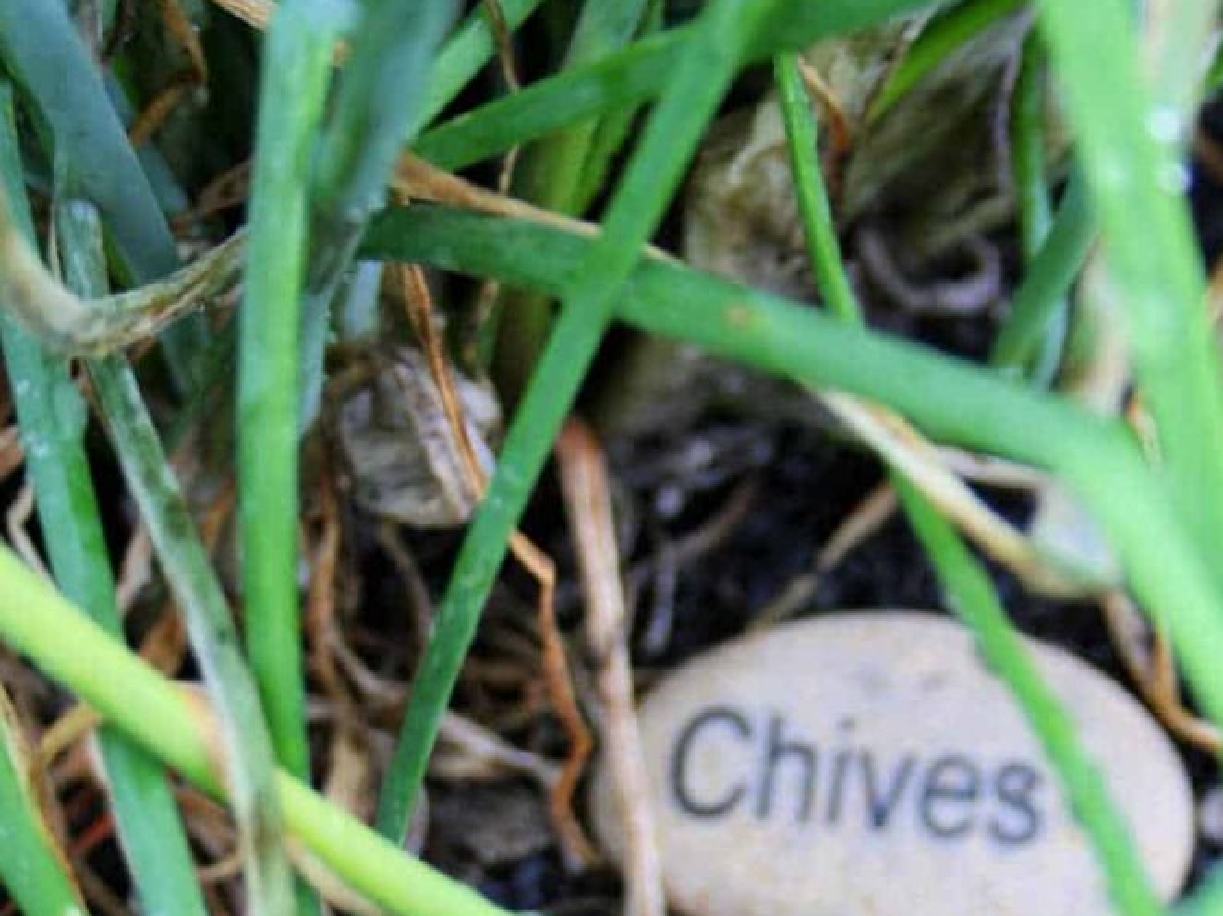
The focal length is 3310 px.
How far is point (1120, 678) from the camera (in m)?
0.366
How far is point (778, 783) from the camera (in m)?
0.352
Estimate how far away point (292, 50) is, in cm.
23.3
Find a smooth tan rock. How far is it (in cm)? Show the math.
Position in the image: (893, 798)
Endpoints: (599, 776), (1188, 844)
Apparent size = sqrt((1188 - 599)^2 + (844 - 776)^2) = 593 px
True size: about 6.3 cm
Distance from the camera = focal length * true size / apparent size = 3310 * 6.3 / 593 = 35.2 cm
